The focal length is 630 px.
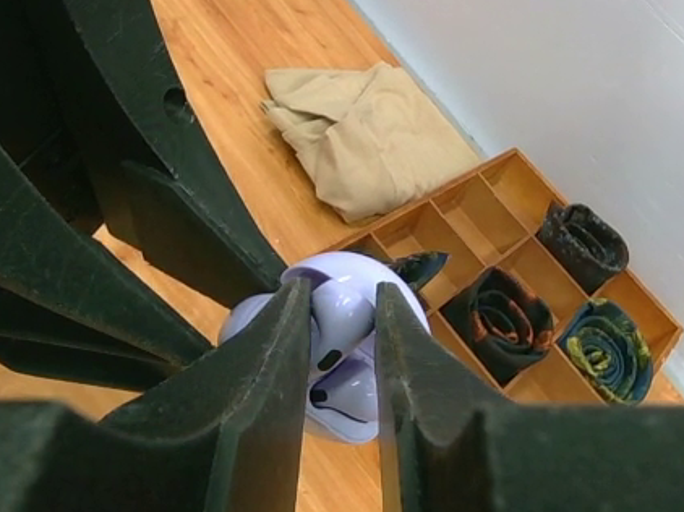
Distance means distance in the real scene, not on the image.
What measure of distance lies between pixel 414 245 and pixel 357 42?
30.2cm

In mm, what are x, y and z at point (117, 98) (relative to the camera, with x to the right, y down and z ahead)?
(-47, -33, 133)

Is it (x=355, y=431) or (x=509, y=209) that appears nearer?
(x=355, y=431)

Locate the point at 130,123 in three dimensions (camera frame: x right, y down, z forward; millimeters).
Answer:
(-46, -29, 138)

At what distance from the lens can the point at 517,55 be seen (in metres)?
0.69

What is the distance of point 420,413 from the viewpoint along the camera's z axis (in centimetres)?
7.6

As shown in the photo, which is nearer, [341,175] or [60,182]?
[60,182]

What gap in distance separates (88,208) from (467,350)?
0.37 metres

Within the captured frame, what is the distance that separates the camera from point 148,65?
5.41 inches

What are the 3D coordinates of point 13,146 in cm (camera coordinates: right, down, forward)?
(-7.3, -2.5, 14.2)

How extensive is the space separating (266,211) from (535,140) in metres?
0.34

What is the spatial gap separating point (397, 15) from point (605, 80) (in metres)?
0.29

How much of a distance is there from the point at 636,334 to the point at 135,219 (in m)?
0.53

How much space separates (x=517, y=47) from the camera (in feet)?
2.26

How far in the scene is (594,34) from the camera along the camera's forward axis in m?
0.62

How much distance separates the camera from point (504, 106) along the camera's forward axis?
2.383ft

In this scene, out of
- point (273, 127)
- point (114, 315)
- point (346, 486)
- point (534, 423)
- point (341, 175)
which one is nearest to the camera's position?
point (534, 423)

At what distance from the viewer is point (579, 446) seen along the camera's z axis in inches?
1.30

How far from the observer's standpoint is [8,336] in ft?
0.52

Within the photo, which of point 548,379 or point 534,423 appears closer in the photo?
point 534,423

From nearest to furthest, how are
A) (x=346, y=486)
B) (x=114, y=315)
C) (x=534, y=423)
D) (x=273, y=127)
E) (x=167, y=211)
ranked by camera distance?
(x=534, y=423), (x=114, y=315), (x=167, y=211), (x=346, y=486), (x=273, y=127)

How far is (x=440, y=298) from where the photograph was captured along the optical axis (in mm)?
572

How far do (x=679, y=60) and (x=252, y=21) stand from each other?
0.45 meters
